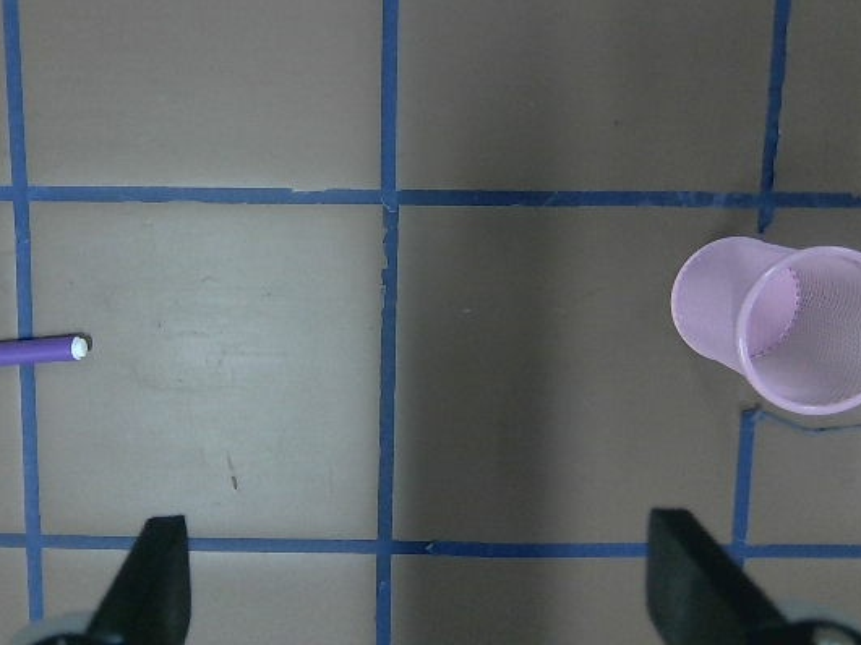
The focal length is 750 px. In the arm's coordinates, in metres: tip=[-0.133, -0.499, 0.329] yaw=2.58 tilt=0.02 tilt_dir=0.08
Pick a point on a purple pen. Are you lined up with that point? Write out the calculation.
Purple pen: at (46, 349)
Spot straight below the gripper: (382, 286)
Error right in the picture: about -0.219 m
Error up in the picture: about -0.037 m
Picture right, in the arm's axes = (cos(yaw), sin(yaw)) = (cos(2.58), sin(2.58)) = (-0.846, 0.533)
Picture up, in the arm's axes = (-sin(yaw), cos(yaw)) = (-0.533, -0.846)
Move = error right * picture right + error up * picture up = -0.219 * (-0.846, 0.533) + (-0.037) * (-0.533, -0.846) = (0.205, -0.085) m
New position = tip + move = (-0.133, -0.499) + (0.205, -0.085) = (0.072, -0.584) m
Distance to move = sqrt(0.205^2 + (-0.085)^2) = 0.222 m
Lined up (within 0.02 m)? 0.222 >= 0.02, so no
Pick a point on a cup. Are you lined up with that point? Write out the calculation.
Cup: at (774, 311)
Spot straight below the gripper: (382, 286)
Error right in the picture: about 0.255 m
Error up in the picture: about -0.020 m
Picture right, in the arm's axes = (cos(yaw), sin(yaw)) = (cos(2.58), sin(2.58)) = (-0.846, 0.533)
Picture up, in the arm's axes = (-sin(yaw), cos(yaw)) = (-0.533, -0.846)
Move = error right * picture right + error up * picture up = 0.255 * (-0.846, 0.533) + (-0.020) * (-0.533, -0.846) = (-0.205, 0.153) m
New position = tip + move = (-0.133, -0.499) + (-0.205, 0.153) = (-0.338, -0.346) m
Distance to move = sqrt((-0.205)^2 + 0.153^2) = 0.256 m
Lined up (within 0.02 m)? 0.256 >= 0.02, so no
